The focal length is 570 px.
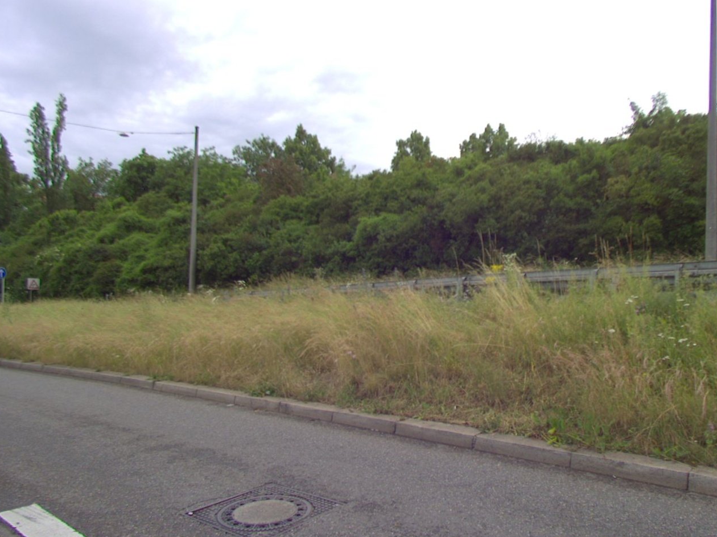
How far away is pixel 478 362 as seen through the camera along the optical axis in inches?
275

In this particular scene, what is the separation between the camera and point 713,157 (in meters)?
18.7

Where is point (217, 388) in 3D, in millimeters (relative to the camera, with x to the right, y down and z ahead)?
(-2163, 1803, 8905)

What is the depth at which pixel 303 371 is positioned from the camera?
8.73 meters

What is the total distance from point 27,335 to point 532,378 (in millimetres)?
12905

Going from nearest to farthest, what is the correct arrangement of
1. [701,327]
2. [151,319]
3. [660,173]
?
[701,327] → [151,319] → [660,173]

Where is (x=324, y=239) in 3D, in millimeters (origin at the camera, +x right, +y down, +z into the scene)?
(-1940, -1650, 33866)

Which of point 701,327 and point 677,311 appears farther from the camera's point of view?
point 677,311

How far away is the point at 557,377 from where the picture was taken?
242 inches

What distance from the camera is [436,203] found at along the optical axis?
2813 cm

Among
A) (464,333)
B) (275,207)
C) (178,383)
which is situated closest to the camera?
(464,333)

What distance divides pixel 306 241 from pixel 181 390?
26000mm

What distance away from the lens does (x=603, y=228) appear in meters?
22.4

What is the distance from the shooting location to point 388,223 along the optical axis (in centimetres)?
3082

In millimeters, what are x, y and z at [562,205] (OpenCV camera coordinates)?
(8677, -2591, 23587)

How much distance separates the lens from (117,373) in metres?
11.1

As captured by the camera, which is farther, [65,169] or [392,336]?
[65,169]

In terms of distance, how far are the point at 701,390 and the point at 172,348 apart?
9.02 meters

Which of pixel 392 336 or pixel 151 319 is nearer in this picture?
pixel 392 336

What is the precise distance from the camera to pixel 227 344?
1002cm

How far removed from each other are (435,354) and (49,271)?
5266 cm

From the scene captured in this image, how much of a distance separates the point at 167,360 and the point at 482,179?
81.4 feet

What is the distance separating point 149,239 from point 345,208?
72.1 ft
